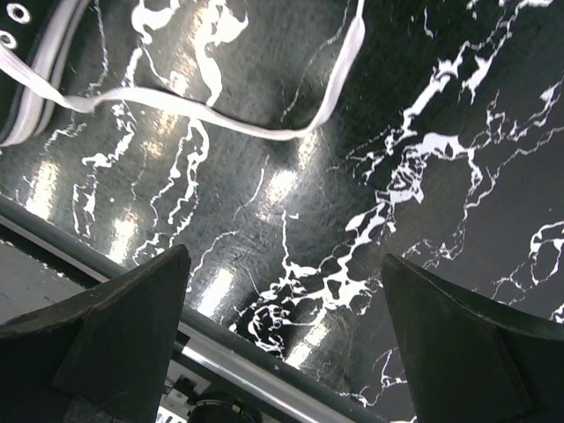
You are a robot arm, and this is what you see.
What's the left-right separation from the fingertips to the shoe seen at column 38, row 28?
Something like 13.1 cm left.
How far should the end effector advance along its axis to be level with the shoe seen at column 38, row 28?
About 11.4 cm, forward only.
